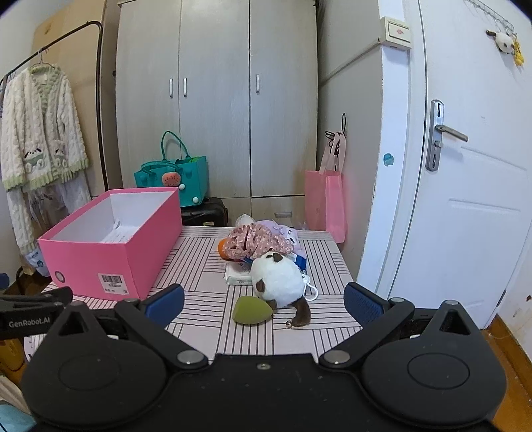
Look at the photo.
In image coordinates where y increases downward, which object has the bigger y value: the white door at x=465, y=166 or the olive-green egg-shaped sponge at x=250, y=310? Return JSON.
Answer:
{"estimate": "the olive-green egg-shaped sponge"}
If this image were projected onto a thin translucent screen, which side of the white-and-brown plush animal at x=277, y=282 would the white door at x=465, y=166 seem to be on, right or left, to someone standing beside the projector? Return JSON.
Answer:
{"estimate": "right"}
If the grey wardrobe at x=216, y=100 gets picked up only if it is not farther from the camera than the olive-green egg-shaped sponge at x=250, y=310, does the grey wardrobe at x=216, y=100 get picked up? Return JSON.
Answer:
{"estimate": "no"}
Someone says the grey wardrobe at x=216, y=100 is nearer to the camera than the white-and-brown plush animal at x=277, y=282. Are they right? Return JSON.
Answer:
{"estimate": "no"}
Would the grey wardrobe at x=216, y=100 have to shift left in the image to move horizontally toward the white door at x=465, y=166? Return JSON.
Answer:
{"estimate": "no"}
